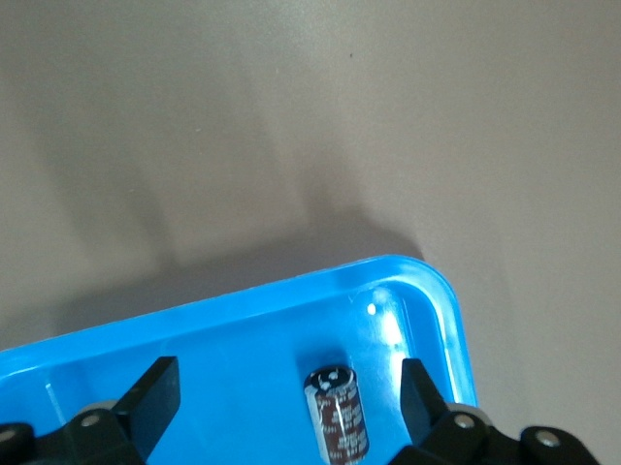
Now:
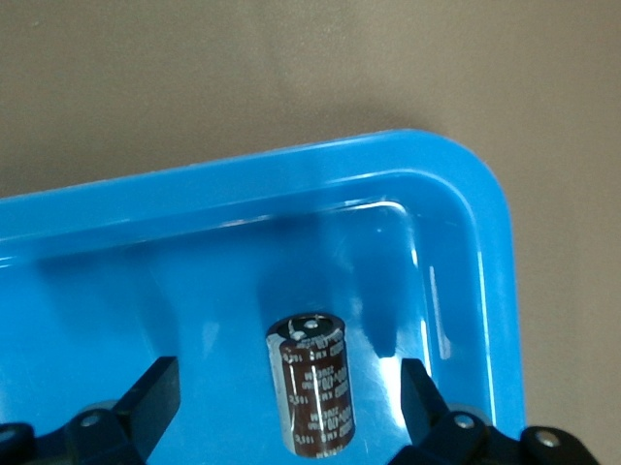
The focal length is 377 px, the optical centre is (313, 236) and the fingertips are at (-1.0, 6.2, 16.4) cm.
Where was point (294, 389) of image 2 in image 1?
[326, 423]
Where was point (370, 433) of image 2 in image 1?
[380, 444]
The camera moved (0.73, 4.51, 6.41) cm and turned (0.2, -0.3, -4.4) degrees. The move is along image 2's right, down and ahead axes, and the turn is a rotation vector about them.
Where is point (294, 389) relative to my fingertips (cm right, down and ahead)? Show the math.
Match in image 1: (326, 423)
Lens distortion: small
Corrected for the turn = (326, 423) rotated by (-0.2, 0.3, 4.4) degrees = (314, 425)
Parallax in y = 425 − 389 = 36 px
Pixels from centre = 425 − 236 = 189 px
Depth = (focal length × move down − pixels from centre × move ahead) / parallax = (377 × 4.51 − 189 × 6.41) / 36 = (1700.27 − 1211.49) / 36 = 488.78 / 36 = 13.6 cm
Right of the camera = (x − centre x) × depth / focal length = (294 − 313) × 13.6 / 377 = -0.7 cm
Down from the camera = (y − centre y) × depth / focal length = (389 − 236) × 13.6 / 377 = 5.5 cm
Offset = (right, down, depth) − fingertips = (-0.7, 5.5, 13.6) − (-1.0, 6.2, 16.4) = (0.3, -0.7, -2.8) cm
Between the fingers? maybe
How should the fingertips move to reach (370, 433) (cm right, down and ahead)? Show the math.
Match in image 1: (380, 444)
Lens distortion: small
Corrected for the turn = (380, 444) rotated by (-0.2, 0.3, 4.4) degrees = (366, 451)
Parallax in y = 451 − 433 = 18 px
Pixels from centre = 451 − 236 = 215 px
Depth = (focal length × move down − pixels from centre × move ahead) / parallax = (377 × 4.51 − 215 × 6.41) / 18 = (1700.27 − 1378.15) / 18 = 322.12 / 18 = 17.9 cm
Right of the camera = (x − centre x) × depth / focal length = (370 − 313) × 17.9 / 377 = 2.7 cm
Down from the camera = (y − centre y) × depth / focal length = (433 − 236) × 17.9 / 377 = 9.4 cm
Offset = (right, down, depth) − fingertips = (2.7, 9.4, 17.9) − (-1.0, 6.2, 16.4) = (3.7, 3.2, 1.5) cm
Between the fingers? no
